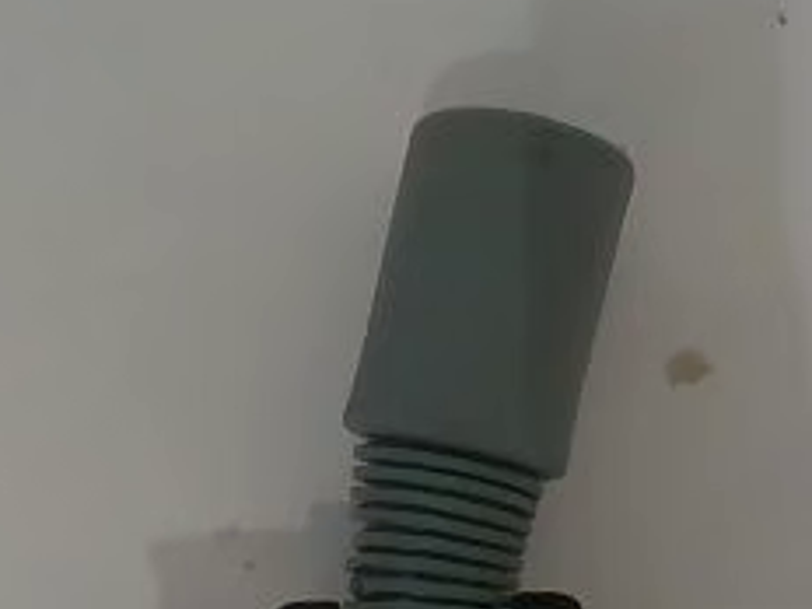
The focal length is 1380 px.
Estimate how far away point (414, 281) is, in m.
0.172
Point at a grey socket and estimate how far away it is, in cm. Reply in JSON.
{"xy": [498, 278], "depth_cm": 17.0}
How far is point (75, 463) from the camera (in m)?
0.183
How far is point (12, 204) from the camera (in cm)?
18.9
